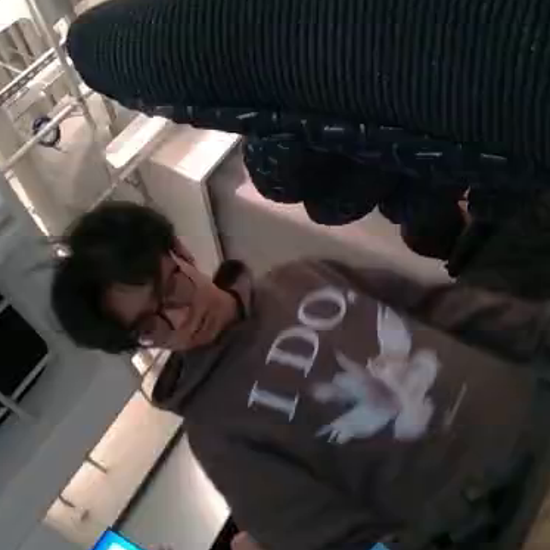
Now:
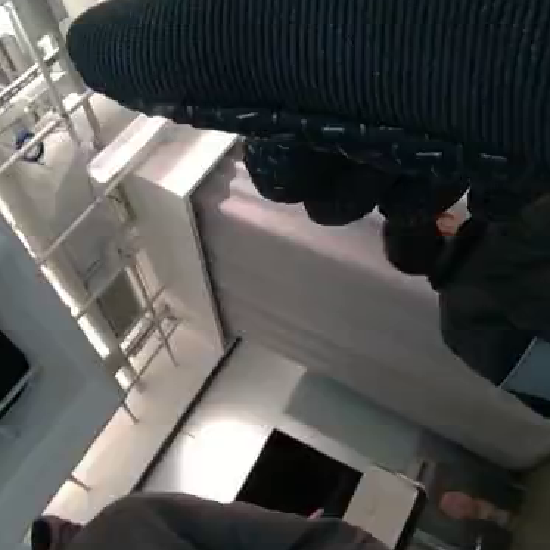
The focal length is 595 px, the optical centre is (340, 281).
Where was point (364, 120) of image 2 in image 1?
on the gripper
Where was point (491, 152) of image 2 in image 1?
on the gripper
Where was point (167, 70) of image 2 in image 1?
on the gripper
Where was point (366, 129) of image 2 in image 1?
on the gripper
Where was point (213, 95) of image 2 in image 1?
on the gripper
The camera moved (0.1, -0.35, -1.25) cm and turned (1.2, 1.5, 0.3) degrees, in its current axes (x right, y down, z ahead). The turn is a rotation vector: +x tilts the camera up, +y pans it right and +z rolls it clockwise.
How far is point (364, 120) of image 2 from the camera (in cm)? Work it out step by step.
In image 1: it moves with the camera, so can't triangulate
Estimated depth ≈ 7.0 cm
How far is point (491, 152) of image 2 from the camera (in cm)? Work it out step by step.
In image 1: it moves with the camera, so can't triangulate
Estimated depth ≈ 6.7 cm
